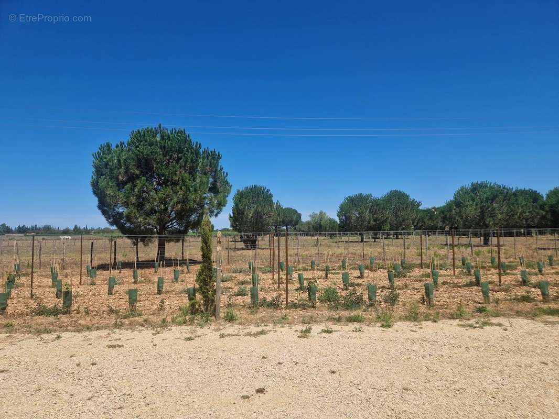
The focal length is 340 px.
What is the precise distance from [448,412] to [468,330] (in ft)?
12.3

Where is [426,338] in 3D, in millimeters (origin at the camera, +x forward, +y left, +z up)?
(6508, -2843, -2499)

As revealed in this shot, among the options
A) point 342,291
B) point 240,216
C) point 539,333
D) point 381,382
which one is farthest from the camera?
point 240,216

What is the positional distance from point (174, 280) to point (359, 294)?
26.2 feet

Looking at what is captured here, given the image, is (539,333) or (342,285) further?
(342,285)

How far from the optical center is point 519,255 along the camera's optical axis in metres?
23.2

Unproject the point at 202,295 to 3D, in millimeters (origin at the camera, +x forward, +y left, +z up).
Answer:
(8641, 1972, -2214)

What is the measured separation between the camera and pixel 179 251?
32406 millimetres

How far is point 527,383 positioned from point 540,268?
12.8 m

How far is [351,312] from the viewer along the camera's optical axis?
8750 millimetres

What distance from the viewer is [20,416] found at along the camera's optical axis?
12.5ft

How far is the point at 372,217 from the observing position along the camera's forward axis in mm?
52688

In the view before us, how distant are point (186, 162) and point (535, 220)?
56.9 m

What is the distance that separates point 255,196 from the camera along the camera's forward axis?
4488cm

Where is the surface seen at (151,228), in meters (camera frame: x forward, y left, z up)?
(20.56, 7.80, -1.14)

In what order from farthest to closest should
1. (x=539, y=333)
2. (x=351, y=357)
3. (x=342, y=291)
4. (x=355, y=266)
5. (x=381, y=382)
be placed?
(x=355, y=266) > (x=342, y=291) > (x=539, y=333) > (x=351, y=357) > (x=381, y=382)

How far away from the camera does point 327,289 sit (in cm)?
1060

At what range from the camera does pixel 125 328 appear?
7.55 meters

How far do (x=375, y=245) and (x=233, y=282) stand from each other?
2850 centimetres

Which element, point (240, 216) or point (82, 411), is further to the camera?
point (240, 216)

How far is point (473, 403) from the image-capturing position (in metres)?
4.00

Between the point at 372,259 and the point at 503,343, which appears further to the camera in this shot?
the point at 372,259

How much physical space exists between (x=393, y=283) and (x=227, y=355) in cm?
763
